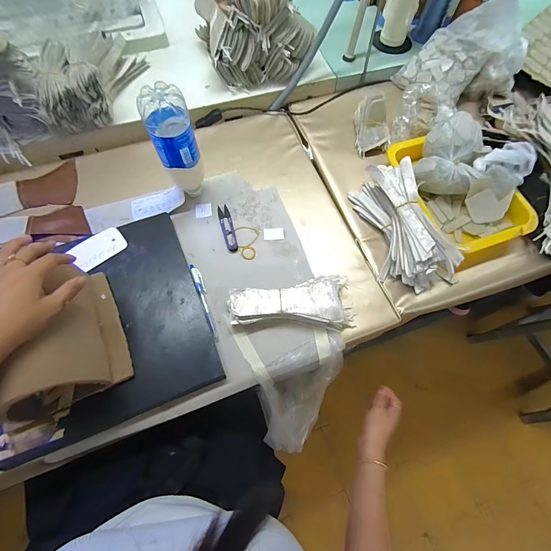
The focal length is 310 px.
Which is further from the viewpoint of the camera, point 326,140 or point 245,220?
point 326,140

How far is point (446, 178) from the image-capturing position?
55.2cm

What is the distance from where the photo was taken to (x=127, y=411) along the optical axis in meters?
0.428

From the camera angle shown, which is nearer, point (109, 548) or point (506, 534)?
point (109, 548)

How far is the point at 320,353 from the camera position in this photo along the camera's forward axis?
0.477 m

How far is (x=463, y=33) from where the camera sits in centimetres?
63.7

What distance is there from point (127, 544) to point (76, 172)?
619 millimetres

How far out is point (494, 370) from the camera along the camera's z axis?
114.2 cm

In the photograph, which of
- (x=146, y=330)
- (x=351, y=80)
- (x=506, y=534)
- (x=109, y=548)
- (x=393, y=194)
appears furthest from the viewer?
(x=506, y=534)

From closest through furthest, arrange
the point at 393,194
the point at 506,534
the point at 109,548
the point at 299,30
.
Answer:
the point at 109,548, the point at 393,194, the point at 299,30, the point at 506,534

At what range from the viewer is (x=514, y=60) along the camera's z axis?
2.229 feet

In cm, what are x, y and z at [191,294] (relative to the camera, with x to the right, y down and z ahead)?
(-13.4, 3.1, 49.0)

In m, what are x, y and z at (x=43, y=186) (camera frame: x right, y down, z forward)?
(-0.443, -0.170, 0.591)

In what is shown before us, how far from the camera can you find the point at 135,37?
2.237ft

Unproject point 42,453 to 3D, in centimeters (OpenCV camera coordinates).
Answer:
(-31.1, 23.8, 40.8)

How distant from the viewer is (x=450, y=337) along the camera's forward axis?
124.4 centimetres

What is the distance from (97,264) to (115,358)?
6.54 inches

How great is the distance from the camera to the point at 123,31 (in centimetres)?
67.3

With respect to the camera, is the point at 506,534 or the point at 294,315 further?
the point at 506,534

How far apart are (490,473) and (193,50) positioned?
1.582 meters

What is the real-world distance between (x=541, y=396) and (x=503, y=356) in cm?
18.0

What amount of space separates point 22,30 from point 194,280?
651 mm

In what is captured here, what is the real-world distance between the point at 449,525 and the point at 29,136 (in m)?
1.612
